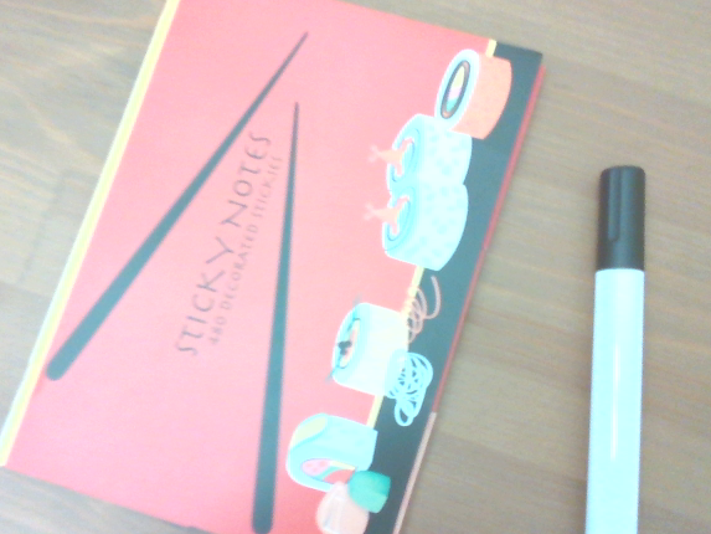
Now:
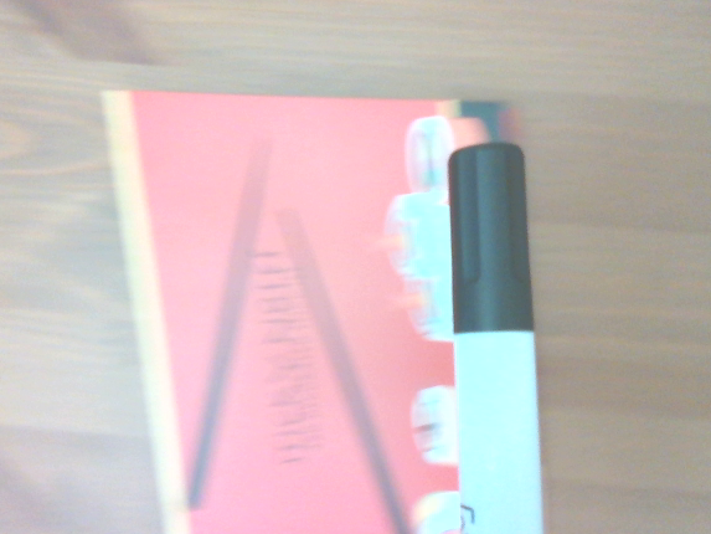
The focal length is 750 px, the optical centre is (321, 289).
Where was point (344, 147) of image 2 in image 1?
[375, 56]
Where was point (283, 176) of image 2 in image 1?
[310, 70]
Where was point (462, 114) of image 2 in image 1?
[493, 54]
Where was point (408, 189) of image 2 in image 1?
[431, 111]
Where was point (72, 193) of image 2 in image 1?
[96, 39]
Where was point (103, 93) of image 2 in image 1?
out of view
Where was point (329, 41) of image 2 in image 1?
out of view
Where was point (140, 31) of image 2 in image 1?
out of view
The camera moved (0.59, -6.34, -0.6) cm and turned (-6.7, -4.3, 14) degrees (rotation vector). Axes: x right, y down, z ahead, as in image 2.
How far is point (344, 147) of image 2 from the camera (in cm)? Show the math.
Match in image 1: (375, 56)
Lens distortion: small
Without the rotation = (375, 56) rotated by (6.7, 4.3, -14) degrees = (363, -59)
Shift in y = -59 - 147 = -206 px
Pixels from centre = -59 - 289 = -348 px
Depth = (focal length · move down - pixels from centre · move ahead) / shift = (750 · (-6.34) - (-348) · (-0.6)) / (-206) = (-4755 - 208.8) / (-206) = -4963.8 / (-206) = 24.1 cm
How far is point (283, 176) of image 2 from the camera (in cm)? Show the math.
Match in image 1: (310, 70)
Lens distortion: small
Without the rotation = (310, 70) rotated by (6.7, 4.3, -14) degrees = (301, -25)
Shift in y = -25 - 176 = -201 px
Pixels from centre = -25 - 289 = -314 px
Depth = (focal length · move down - pixels from centre · move ahead) / shift = (750 · (-6.34) - (-314) · (-0.6)) / (-201) = (-4755 - 188.4) / (-201) = -4943.4 / (-201) = 24.6 cm
